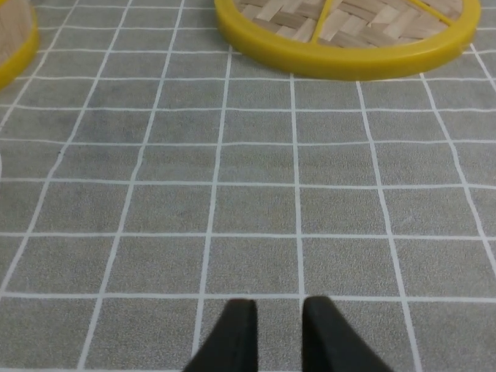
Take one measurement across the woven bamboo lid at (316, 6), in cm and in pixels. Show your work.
Real span ≈ 18.7 cm
Edge pixels: (236, 6), (462, 6)
Apparent span = 462 - 236 = 226 px
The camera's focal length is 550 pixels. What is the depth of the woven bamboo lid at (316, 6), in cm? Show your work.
Distance from the camera = focal length * real span / apparent span = 550 * 18.7 / 226 = 45.5 cm
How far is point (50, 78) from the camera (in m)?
0.425
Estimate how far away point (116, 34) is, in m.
0.476
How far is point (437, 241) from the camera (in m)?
0.296
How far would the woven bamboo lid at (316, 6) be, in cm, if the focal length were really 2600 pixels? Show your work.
Distance from the camera = focal length * real span / apparent span = 2600 * 18.7 / 226 = 215.1 cm
